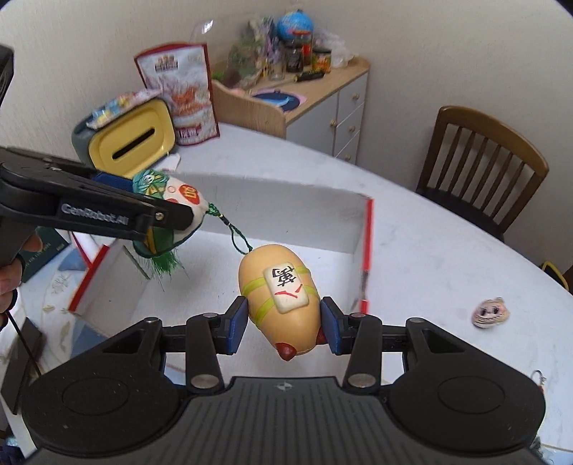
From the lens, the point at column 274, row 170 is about 48.4 cm away.
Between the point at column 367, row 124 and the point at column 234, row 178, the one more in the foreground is the point at column 234, row 178.
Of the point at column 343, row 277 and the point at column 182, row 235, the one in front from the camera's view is the point at column 182, row 235.
